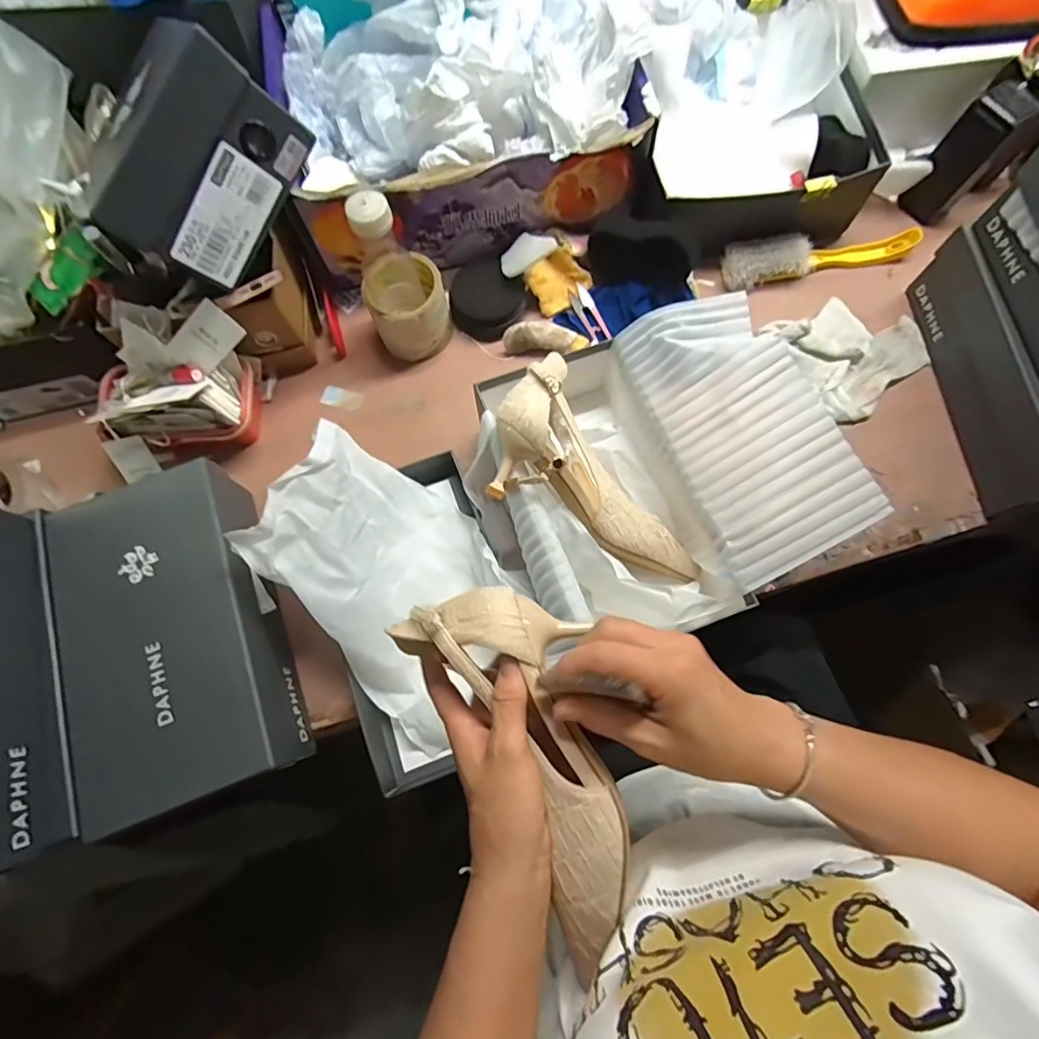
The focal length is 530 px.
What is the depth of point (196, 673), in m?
0.458
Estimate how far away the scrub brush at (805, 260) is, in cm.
64.6
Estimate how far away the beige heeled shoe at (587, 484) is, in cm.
49.5
